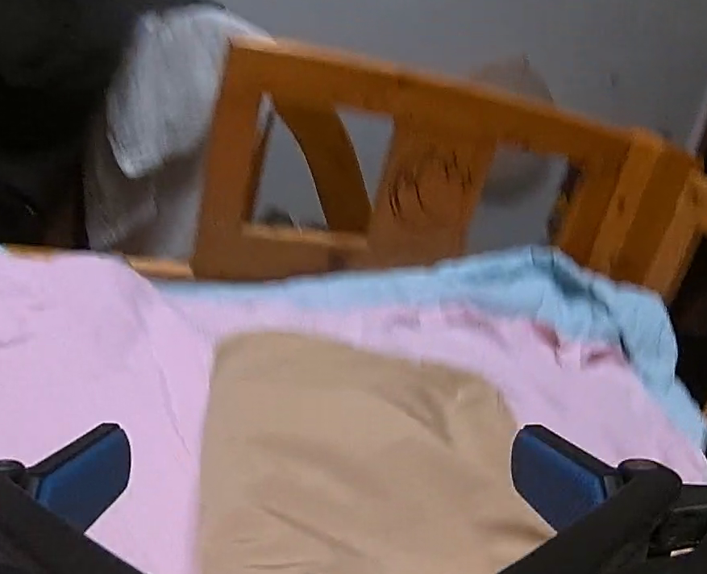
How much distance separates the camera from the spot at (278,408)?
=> 38.3 cm
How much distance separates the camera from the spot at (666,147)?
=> 63.1 cm
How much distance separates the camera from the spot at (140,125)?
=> 82.9 cm
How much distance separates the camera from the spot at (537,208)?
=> 229.8 cm
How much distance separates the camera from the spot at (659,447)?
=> 51.3 cm
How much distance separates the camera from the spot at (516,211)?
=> 226.2 cm
